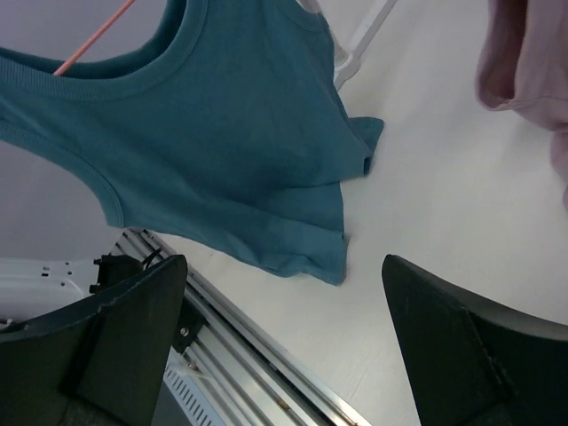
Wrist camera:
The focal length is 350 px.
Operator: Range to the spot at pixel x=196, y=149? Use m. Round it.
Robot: around 0.39 meters
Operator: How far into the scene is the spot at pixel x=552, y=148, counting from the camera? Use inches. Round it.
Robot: around 15 inches
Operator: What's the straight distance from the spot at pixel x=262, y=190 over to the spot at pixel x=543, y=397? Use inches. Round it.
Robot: around 17 inches
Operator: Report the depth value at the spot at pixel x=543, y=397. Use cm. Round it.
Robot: around 6 centimeters
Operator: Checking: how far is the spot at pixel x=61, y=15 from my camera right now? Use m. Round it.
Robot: around 0.63 meters
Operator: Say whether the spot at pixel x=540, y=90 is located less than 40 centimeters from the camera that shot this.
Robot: yes
